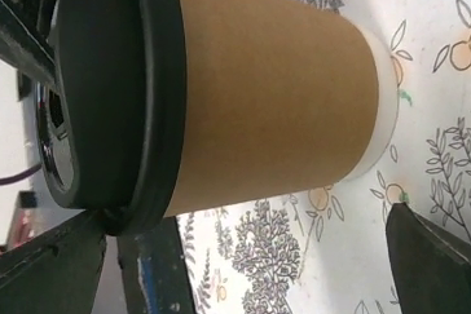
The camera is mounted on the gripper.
Question: If every pixel's y is replaced by the image height minus y, which side of the lid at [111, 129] does the takeout coffee cup land on, right or left?
Answer: right

Question: If the lid were pushed to the right in the image, would it end up nearer the photo's centre?
Answer: yes

